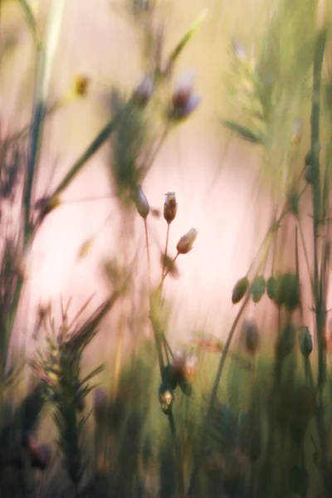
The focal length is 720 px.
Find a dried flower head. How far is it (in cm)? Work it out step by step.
Position in the image: (184, 98)
Endpoints: (178, 120), (190, 71)
Size in the image = √((190 - 178)² + (120 - 71)²) = 50 px
Actual size ≈ 1.3 cm
Distance = focal length × actual size / size in the image = 720 × 1.3 / 50 = 18.7 cm
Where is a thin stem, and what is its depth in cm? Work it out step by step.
Position in the image: (306, 257)
Endpoints: (298, 219), (314, 299)
Size in the image = √((314 - 298)² + (299 - 219)²) = 82 px
Actual size ≈ 1.9 cm
Distance = focal length × actual size / size in the image = 720 × 1.9 / 82 = 16.7 cm
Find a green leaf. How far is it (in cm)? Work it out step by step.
Position in the image: (186, 37)
Endpoints: (168, 63), (205, 10)
Size in the image = √((205 - 168)² + (63 - 10)²) = 65 px
Actual size ≈ 1.6 cm
Distance = focal length × actual size / size in the image = 720 × 1.6 / 65 = 17.7 cm
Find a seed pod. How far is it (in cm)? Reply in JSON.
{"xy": [290, 291], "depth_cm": 17.1}
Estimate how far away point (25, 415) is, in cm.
18.2
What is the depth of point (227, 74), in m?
0.18
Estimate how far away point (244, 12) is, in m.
0.19
